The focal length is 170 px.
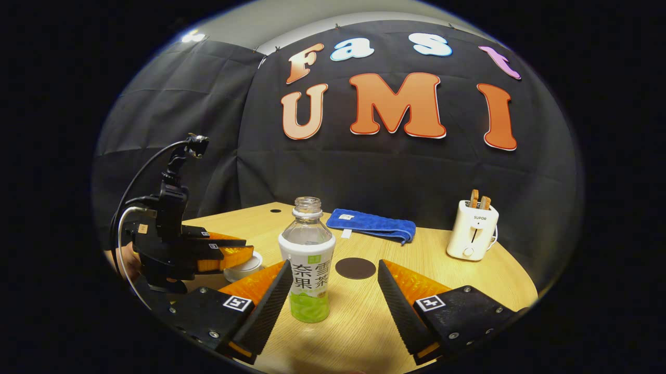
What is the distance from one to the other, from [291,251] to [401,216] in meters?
0.545

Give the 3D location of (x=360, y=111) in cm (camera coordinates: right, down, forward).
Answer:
(10.2, -35.2, 58.2)

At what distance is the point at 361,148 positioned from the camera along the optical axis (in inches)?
24.19

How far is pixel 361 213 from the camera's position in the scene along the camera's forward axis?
26.07 inches

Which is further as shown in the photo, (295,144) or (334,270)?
(295,144)

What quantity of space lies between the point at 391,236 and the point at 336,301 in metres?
0.316

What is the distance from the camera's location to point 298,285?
0.526 ft

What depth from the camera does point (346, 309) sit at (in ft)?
0.728

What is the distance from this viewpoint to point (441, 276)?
284 millimetres

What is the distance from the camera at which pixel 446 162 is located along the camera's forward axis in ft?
1.564

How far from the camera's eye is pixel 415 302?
0.067 meters

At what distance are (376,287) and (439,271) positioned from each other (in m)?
0.173

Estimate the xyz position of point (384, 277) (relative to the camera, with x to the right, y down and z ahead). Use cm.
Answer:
(4.2, 8.1, 11.6)

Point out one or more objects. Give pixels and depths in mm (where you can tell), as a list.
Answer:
- toaster (472, 231): 310 mm
- water bottle (308, 259)
- coaster (356, 268): 352 mm
- table (468, 281)
- towel (372, 224): 563 mm

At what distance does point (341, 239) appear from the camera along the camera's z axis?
20.24 inches

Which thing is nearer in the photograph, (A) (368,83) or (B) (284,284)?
(B) (284,284)

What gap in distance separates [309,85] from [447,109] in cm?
63.5

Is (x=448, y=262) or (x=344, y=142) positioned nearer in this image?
(x=448, y=262)
